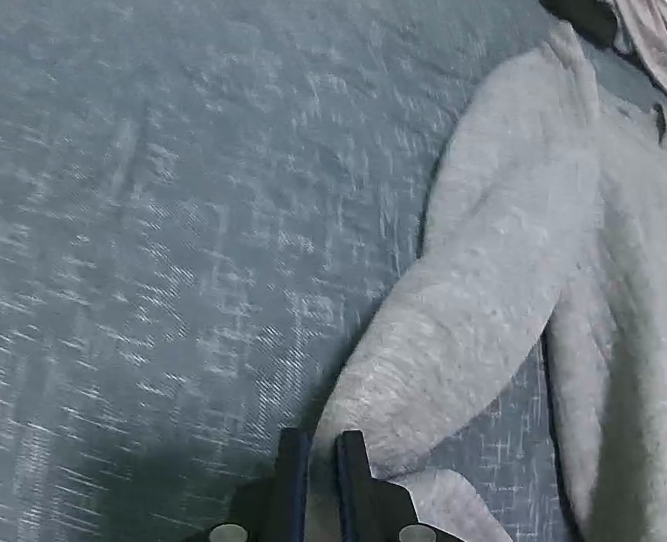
**What's the range from the camera to the blue blanket at [21, 190]?**
18.4 centimeters.

**how far apart the blue blanket at [21, 190] and the point at [629, 236]**
33.7 centimeters.

**Is the point at [665, 117] less than 70 centimeters out from the lens?**
Yes.

